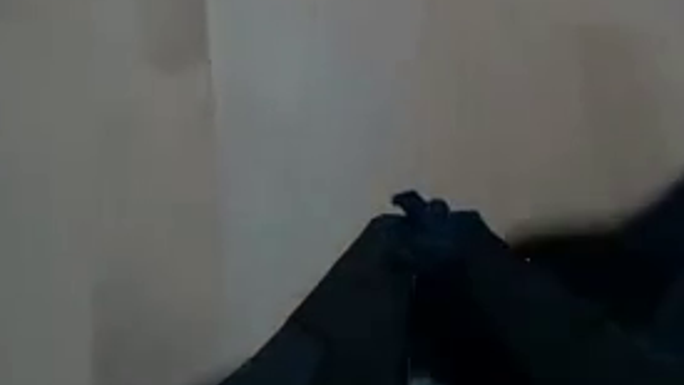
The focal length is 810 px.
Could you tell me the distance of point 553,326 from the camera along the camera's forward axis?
73mm

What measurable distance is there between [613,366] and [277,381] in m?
0.027

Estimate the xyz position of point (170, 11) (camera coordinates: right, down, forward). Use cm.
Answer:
(-6.3, -6.6, 29.0)

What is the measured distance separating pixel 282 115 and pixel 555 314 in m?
0.208

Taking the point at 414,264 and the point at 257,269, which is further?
the point at 257,269

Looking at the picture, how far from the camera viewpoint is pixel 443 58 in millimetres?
283

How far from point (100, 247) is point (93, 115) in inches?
1.86

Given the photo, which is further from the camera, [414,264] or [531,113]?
[531,113]

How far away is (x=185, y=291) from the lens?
257 millimetres

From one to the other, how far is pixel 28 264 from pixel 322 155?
0.101 meters

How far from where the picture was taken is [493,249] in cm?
9.3

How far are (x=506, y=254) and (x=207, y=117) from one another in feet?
0.649

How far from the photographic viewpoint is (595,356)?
68mm

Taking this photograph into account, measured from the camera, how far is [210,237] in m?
0.263

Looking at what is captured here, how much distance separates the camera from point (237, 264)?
26.0 cm

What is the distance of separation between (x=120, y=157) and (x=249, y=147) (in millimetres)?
44

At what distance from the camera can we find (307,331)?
73 mm

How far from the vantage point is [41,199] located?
26.7 centimetres

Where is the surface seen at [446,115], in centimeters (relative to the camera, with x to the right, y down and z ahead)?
(3.6, -2.7, 27.6)

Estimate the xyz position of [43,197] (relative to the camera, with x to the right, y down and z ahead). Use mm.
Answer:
(-99, 1, 267)

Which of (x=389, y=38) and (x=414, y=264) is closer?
(x=414, y=264)
